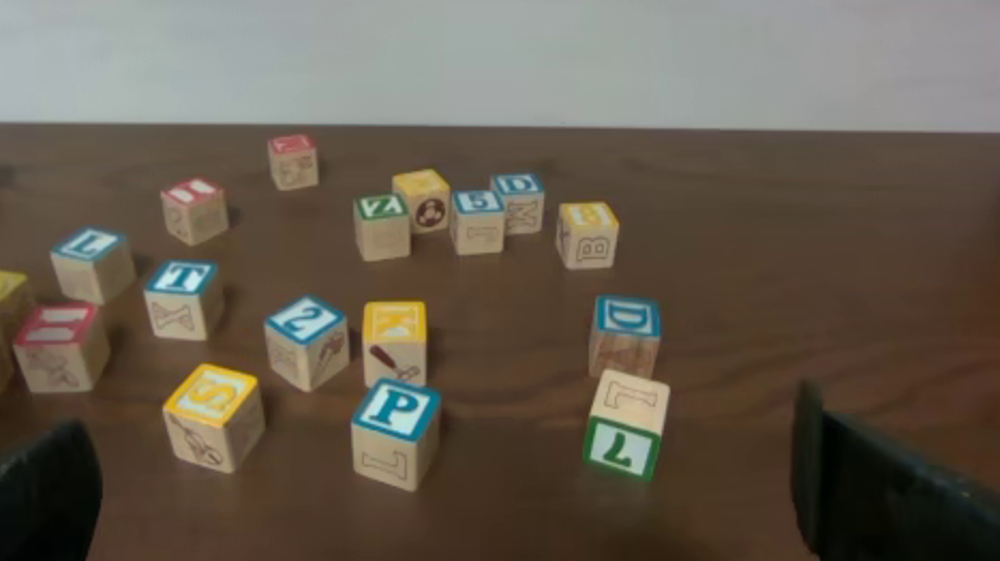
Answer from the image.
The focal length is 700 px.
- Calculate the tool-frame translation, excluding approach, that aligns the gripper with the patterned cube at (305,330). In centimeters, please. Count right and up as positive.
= -6.5, -11.1
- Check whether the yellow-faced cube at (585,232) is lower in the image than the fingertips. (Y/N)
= N.
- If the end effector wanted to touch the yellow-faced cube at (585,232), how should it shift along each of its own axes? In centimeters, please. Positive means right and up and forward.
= 8.8, -10.7, 31.6
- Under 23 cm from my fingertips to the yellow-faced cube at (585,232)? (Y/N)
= N.
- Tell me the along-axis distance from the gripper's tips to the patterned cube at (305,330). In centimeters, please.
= 21.0
